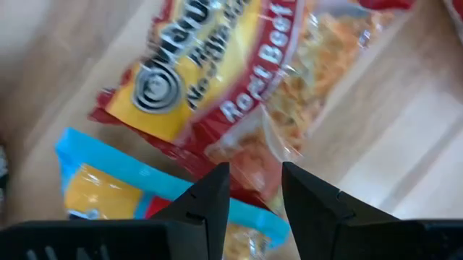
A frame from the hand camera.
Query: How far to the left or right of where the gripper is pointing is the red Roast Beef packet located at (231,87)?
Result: Left: 11 millimetres.
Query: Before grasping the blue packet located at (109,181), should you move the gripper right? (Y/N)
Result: N.
